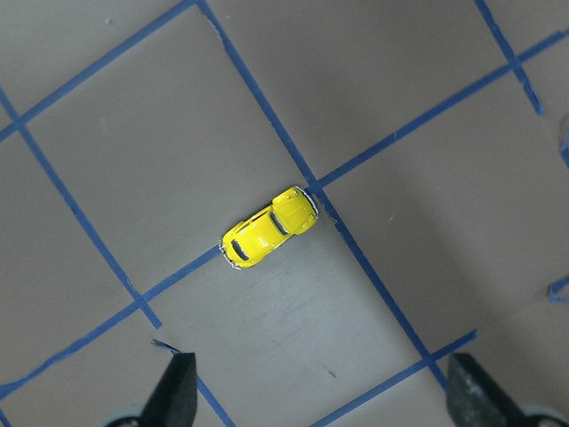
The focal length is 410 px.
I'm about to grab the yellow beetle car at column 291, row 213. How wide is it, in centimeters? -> roughly 4.2 centimeters
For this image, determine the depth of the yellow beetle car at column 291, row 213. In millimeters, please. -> That's 428 millimeters.
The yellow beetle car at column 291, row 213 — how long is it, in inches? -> Roughly 4.4 inches at its longest.
